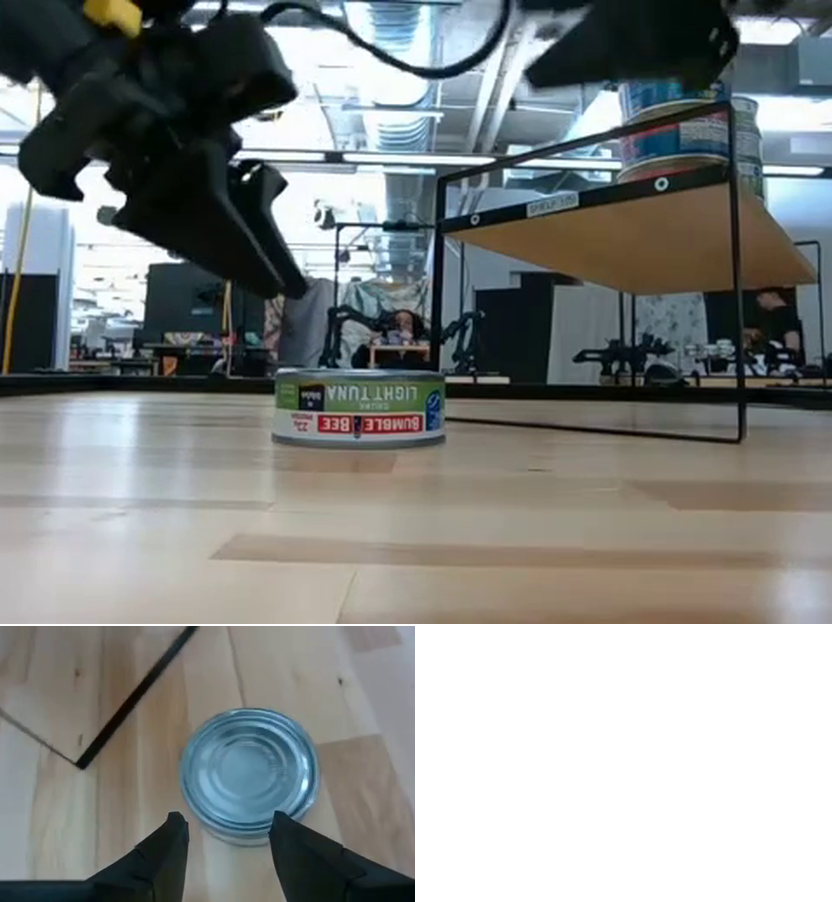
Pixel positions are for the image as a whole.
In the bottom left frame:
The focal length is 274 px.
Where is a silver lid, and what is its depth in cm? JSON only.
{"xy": [250, 773], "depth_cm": 16.2}
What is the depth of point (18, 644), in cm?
28.9
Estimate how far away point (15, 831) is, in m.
0.207
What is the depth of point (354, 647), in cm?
21.9
